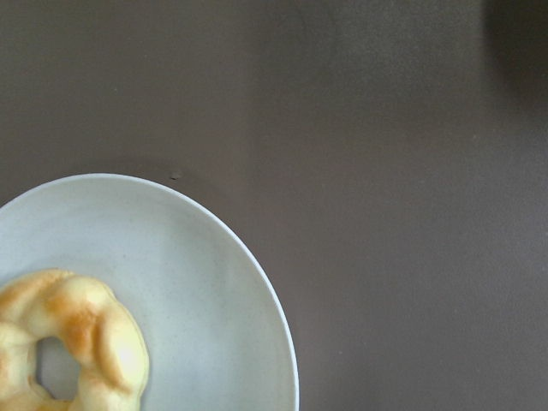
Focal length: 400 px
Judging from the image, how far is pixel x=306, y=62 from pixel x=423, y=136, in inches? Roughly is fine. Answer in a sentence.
The vector from pixel x=306, y=62 to pixel x=423, y=136 has a length of 3 in.

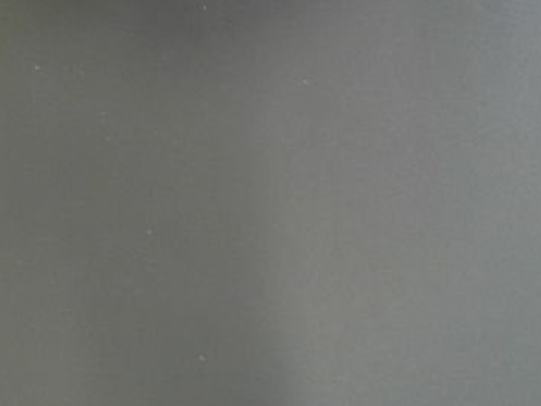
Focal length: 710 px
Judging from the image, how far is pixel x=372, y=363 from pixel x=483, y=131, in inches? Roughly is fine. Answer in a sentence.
The vector from pixel x=372, y=363 to pixel x=483, y=131 has a length of 5 in.

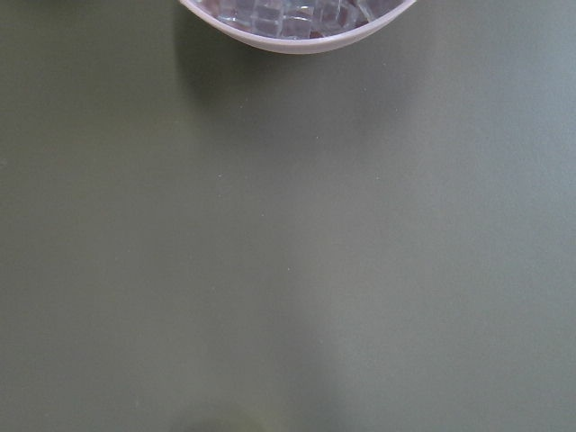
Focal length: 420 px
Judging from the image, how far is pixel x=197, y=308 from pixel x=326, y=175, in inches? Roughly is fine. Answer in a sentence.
The vector from pixel x=197, y=308 to pixel x=326, y=175 has a length of 6 in.

